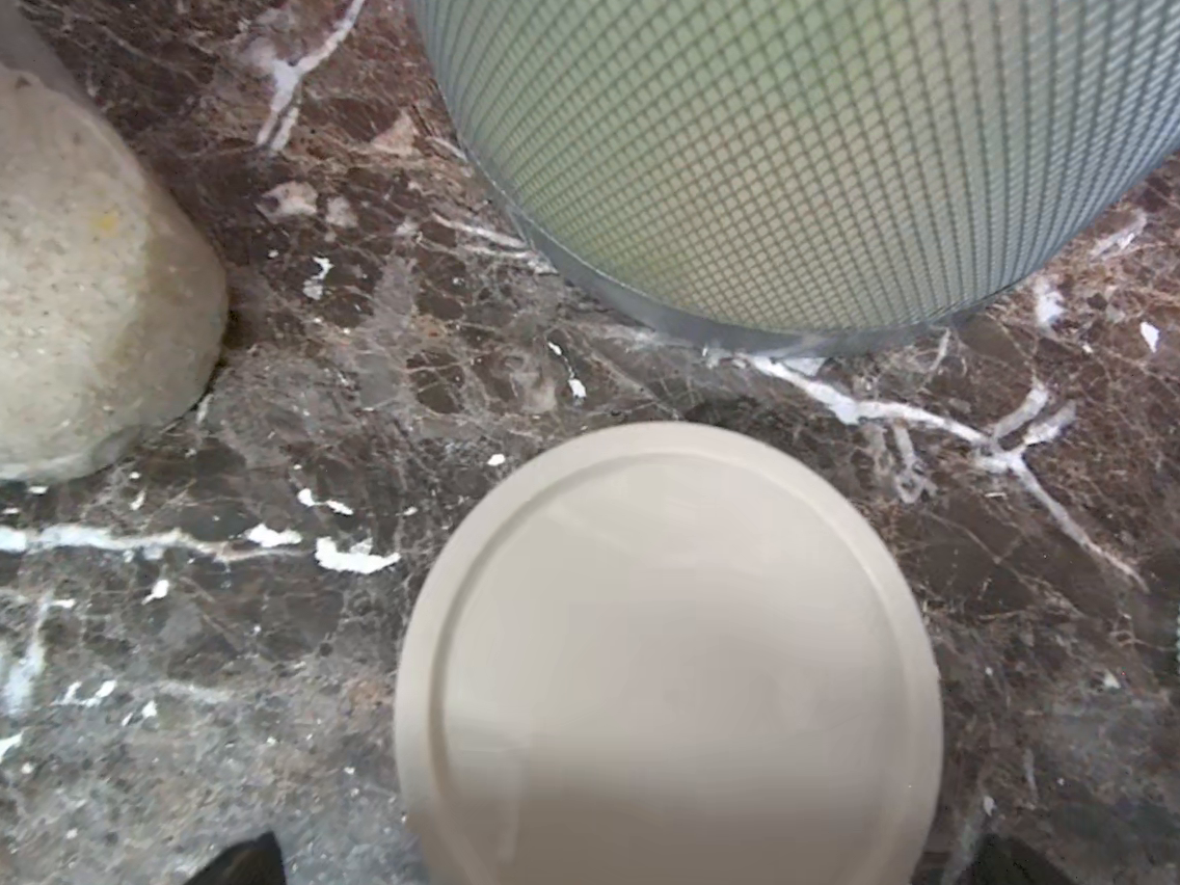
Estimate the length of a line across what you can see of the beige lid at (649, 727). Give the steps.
Actual size ≈ 7.8 cm
Endpoints: (396, 727), (940, 727)
Apparent size = 940 − 396 = 544 px
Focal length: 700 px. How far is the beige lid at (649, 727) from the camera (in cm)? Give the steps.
Depth = focal length × actual size ÷ apparent size = 700 × 7.8 ÷ 544 = 10.0 cm
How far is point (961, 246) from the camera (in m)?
0.146
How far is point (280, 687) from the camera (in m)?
0.171
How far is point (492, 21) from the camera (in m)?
0.126
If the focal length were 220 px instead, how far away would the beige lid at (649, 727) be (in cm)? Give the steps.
Depth = focal length × actual size ÷ apparent size = 220 × 7.8 ÷ 544 = 3.2 cm
